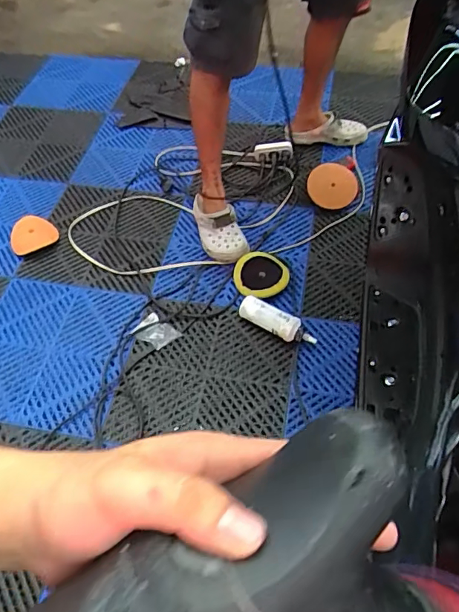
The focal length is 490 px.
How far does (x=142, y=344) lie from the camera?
3.978ft

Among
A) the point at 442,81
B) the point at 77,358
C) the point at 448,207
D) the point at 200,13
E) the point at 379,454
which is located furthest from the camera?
the point at 77,358

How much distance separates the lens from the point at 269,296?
50.17 inches

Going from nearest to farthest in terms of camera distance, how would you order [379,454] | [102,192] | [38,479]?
[379,454] → [38,479] → [102,192]

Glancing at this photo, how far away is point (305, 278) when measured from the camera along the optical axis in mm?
1333

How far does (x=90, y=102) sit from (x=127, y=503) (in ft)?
6.77

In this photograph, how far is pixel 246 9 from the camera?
1017 millimetres

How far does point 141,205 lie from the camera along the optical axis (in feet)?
5.01

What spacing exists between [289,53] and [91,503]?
2.18m

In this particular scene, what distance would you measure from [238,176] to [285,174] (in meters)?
0.15

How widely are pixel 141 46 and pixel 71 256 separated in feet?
4.89

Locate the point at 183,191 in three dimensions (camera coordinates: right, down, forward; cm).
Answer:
(-14.4, -36.1, 152.8)

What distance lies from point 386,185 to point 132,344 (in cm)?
69.7

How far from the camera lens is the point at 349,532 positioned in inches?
6.93

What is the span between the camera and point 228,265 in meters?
1.35

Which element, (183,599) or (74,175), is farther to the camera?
(74,175)

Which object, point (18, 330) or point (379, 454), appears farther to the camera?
point (18, 330)

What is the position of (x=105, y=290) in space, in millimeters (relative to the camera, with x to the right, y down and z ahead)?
(-338, -42, 1327)

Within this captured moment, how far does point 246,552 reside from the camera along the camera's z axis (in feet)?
0.57

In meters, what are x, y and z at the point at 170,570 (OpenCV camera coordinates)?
(-0.021, 0.093, 0.172)

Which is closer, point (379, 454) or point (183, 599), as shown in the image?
point (183, 599)

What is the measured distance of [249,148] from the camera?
158.9 centimetres

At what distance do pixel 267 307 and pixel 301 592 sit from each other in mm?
1025
